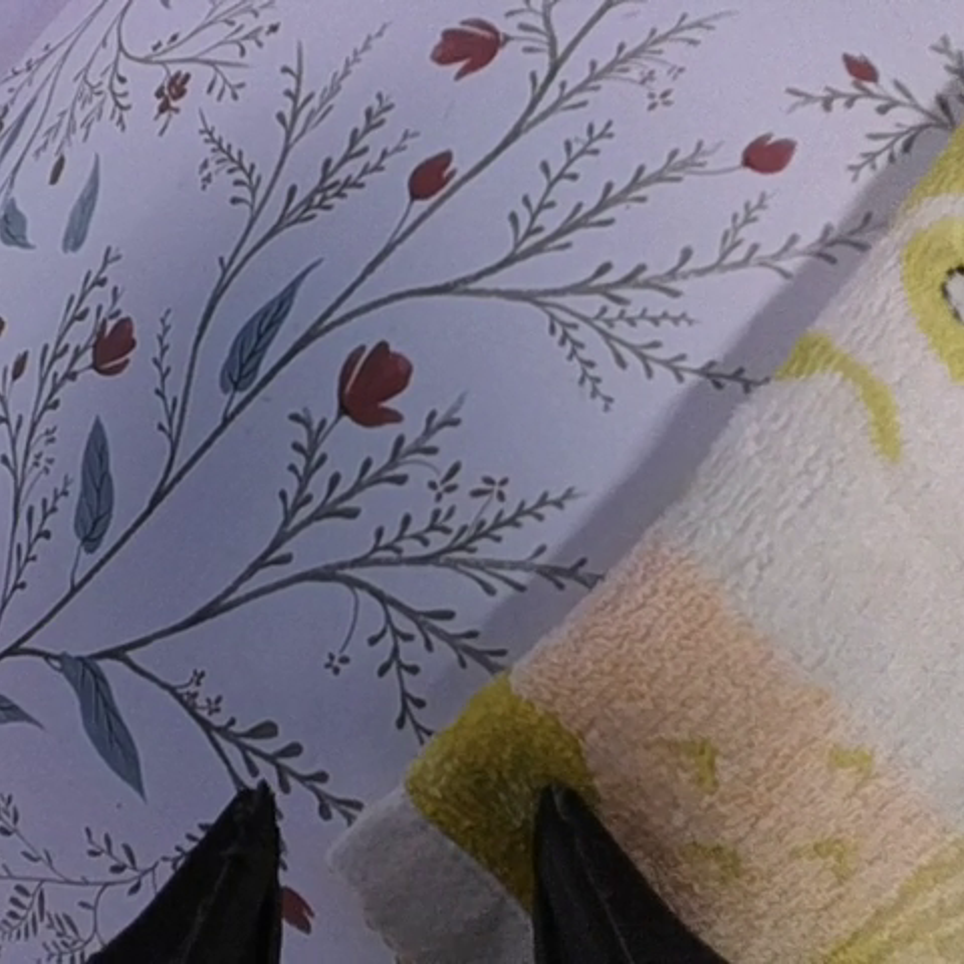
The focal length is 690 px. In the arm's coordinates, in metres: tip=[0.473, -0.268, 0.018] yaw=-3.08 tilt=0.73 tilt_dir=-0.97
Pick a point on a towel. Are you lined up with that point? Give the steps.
Towel: pixel (796, 703)
Where the gripper would land if lowered vertically: (410, 816)
Gap right in the picture ≈ 0.054 m
Gap up in the picture ≈ 0.019 m
Picture right, in the arm's axes = (cos(yaw), sin(yaw)) = (cos(-3.08), sin(-3.08)) = (-0.998, -0.062)
Picture up, in the arm's axes = (-sin(yaw), cos(yaw)) = (0.062, -0.998)
Move = gap right × picture right + gap up × picture up = 0.054 × (-0.998, -0.062) + 0.019 × (0.062, -0.998) = (-0.053, -0.022) m
Target = tip + move = (0.473, -0.268) + (-0.053, -0.022) = (0.420, -0.290) m
Length of the move = √((-0.053)² + (-0.022)²) = 0.057 m
Lined up (within 0.02 m)? 0.057 ≥ 0.02, so no
